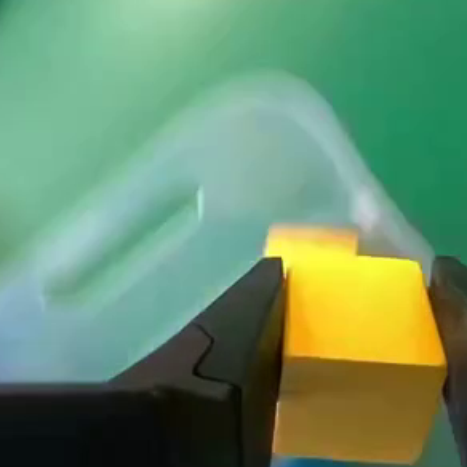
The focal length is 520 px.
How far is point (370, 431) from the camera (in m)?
0.09
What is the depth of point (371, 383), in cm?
8.6
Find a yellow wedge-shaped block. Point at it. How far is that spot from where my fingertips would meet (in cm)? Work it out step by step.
Where the fingertips would meet: at (359, 286), depth ≈ 11.0 cm
Yellow wedge-shaped block: at (362, 351), depth ≈ 8.5 cm
Forward = object depth - fingertip depth = 8.5 - 11.0 = -2.5 cm
Right of the fingertips ≈ -0.2 cm
Down from the fingertips ≈ 0.6 cm
Total distance = √(forward² + right² + down²) = √((-2.5)² + (-0.2)² + 0.6²) = 2.6 cm
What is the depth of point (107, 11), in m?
0.28
